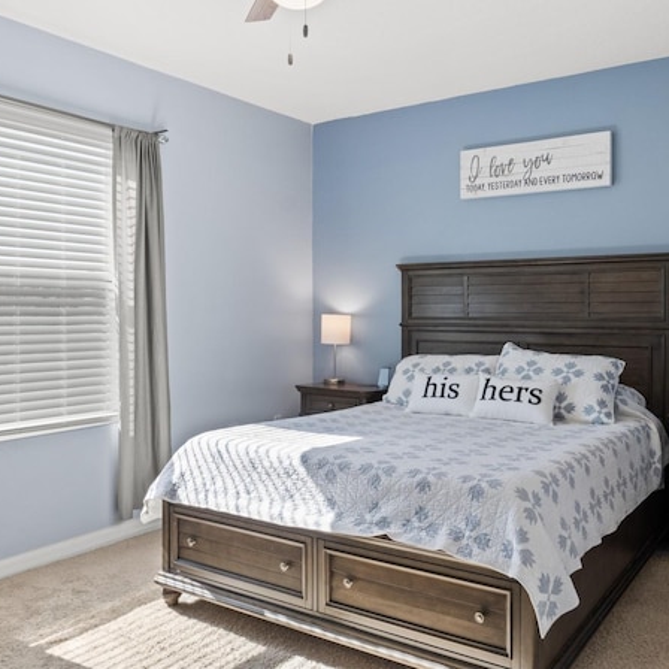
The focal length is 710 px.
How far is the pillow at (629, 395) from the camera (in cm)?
391.4
